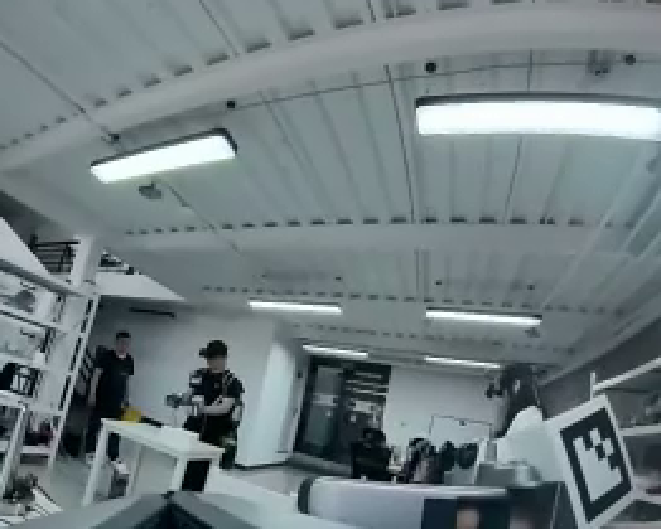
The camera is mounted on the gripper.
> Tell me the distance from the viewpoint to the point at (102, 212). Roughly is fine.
The point at (102, 212) lies at roughly 3.7 m from the camera.
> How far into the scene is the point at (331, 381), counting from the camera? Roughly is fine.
In this image, the depth of the point at (331, 381) is roughly 5.7 m.
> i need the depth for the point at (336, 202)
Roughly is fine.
The camera's distance to the point at (336, 202) comes out to 3.3 m.
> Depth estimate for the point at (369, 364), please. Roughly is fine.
The distance between the lens and the point at (369, 364) is 5.8 m.
